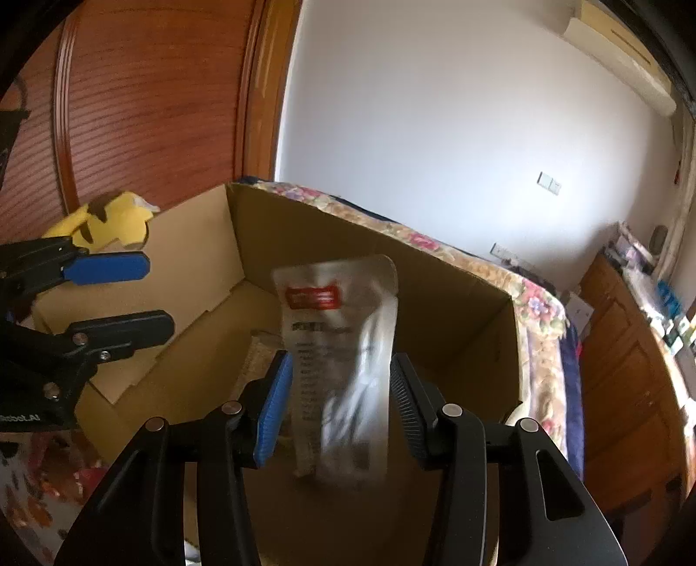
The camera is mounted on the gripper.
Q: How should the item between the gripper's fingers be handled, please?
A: Please grip it gently but securely and lift it slowly, since its soft plastic could crease or tear if squeezed too hard.
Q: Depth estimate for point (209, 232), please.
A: Point (209, 232) appears at a camera distance of 10.0in.
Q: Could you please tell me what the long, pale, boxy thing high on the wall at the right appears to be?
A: It appears to be a wall-mounted air conditioner.
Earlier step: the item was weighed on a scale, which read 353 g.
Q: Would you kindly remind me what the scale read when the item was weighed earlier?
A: It read 353 g.
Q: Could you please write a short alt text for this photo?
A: A robot gripper reaches towards a pale plastic packet in an open cardboard box in a bedroom-like room.
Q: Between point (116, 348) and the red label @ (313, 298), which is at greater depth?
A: Of point (116, 348) and the red label @ (313, 298), the one sitting further away is the red label @ (313, 298).
